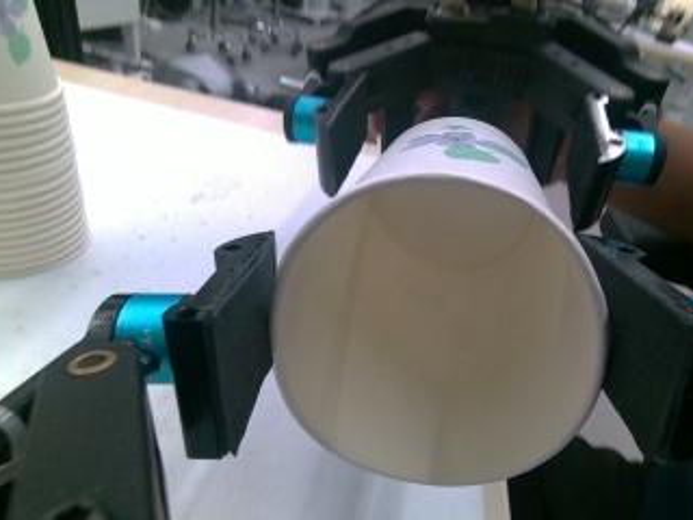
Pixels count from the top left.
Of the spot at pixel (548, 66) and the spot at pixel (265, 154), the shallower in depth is the spot at pixel (548, 66).
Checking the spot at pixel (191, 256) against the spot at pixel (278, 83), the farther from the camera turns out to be the spot at pixel (278, 83).
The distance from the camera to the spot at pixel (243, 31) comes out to 130 inches.
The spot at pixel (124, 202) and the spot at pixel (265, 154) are 6 inches apart.
